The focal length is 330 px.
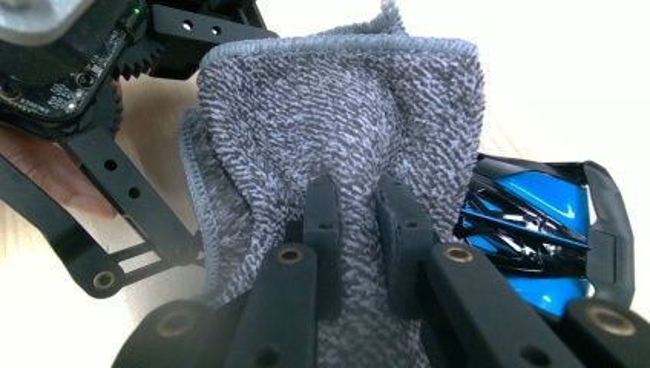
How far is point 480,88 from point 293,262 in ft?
0.237

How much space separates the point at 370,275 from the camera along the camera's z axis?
8.3cm

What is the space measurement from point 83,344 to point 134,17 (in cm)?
13.4

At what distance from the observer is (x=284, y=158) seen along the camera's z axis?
0.095 metres

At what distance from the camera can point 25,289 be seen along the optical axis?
150 millimetres

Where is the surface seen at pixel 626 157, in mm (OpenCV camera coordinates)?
(147, -13, 161)

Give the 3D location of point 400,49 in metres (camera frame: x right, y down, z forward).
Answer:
(0.021, -0.037, 0.091)

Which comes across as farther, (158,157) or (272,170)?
(158,157)

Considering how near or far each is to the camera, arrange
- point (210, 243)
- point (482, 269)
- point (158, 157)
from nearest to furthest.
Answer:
point (482, 269) < point (210, 243) < point (158, 157)

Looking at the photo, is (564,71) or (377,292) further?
(564,71)

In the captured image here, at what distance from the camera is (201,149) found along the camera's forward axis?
0.318ft

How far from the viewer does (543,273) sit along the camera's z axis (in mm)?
118

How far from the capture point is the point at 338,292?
0.237 feet

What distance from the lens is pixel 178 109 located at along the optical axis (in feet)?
0.590

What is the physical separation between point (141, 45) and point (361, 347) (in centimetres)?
11.1

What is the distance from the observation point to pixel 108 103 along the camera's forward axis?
0.322 feet

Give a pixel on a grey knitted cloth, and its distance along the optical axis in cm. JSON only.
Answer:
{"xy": [338, 98], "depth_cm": 9.4}
